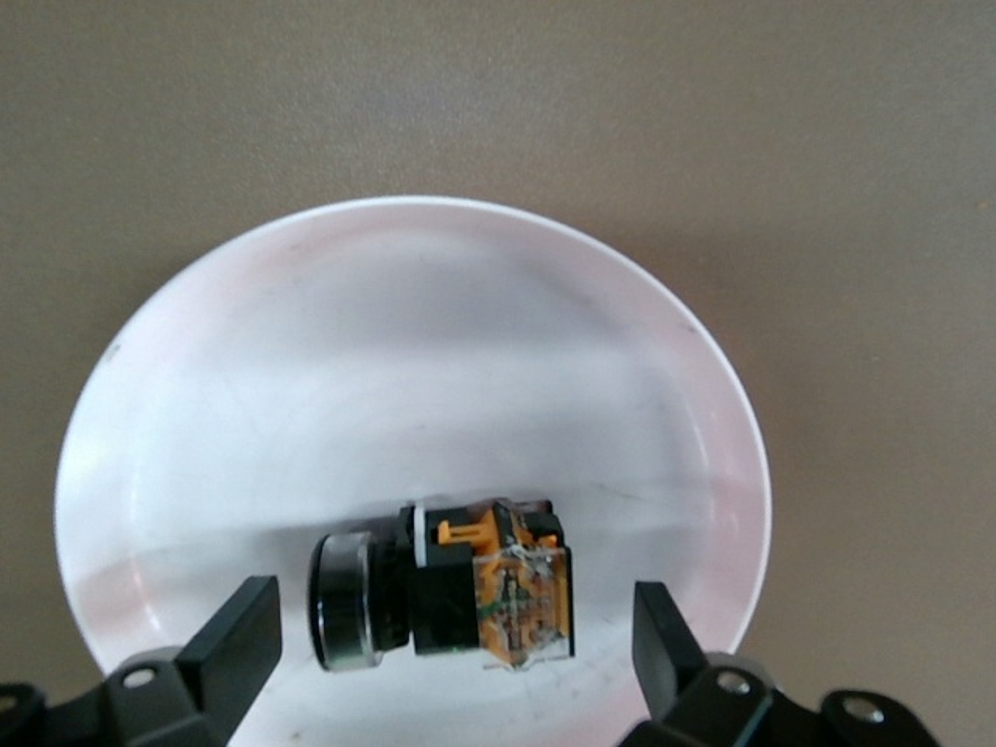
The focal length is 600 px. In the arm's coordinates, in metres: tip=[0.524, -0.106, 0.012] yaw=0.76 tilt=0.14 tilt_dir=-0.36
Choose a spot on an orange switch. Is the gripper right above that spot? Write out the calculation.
Orange switch: pixel (444, 596)
Going straight down, the gripper lands at: (462, 595)
Gap right in the picture ~ -0.004 m
Gap up in the picture ~ 0.010 m
Picture right, in the arm's axes = (cos(yaw), sin(yaw)) = (cos(0.76), sin(0.76)) = (0.725, 0.689)
Picture up, in the arm's axes = (-sin(yaw), cos(yaw)) = (-0.689, 0.725)
Move = gap right * picture right + gap up * picture up = -0.004 * (0.725, 0.689) + 0.010 * (-0.689, 0.725) = (-0.010, 0.004) m
New position = tip + move = (0.524, -0.106) + (-0.010, 0.004) = (0.514, -0.102) m
Length of the move = sqrt((-0.010)**2 + 0.004**2) = 0.011 m
Lined up (within 0.02 m)? 0.011 < 0.02, so yes
